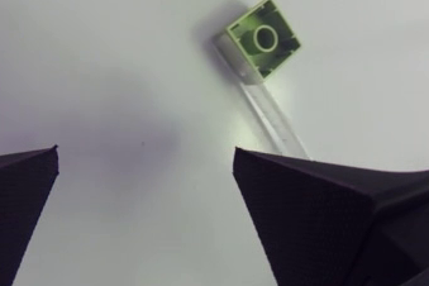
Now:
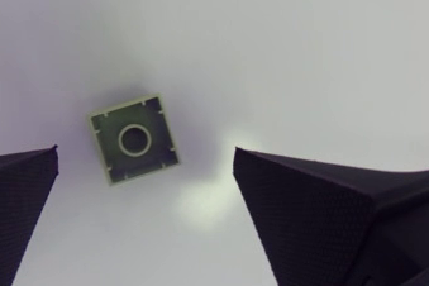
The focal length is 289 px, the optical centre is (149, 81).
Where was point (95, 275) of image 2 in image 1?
[329, 144]
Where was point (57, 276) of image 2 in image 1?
hidden
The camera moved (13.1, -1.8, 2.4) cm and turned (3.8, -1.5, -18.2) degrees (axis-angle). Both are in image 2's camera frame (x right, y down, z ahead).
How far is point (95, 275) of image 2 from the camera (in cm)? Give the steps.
Match in image 1: (329, 144)
Lens distortion: too large to triangulate
Depth by eye ≈ 12.9 cm
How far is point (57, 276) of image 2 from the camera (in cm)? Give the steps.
Match in image 1: hidden, so can't triangulate
Depth by eye ≈ 12.7 cm
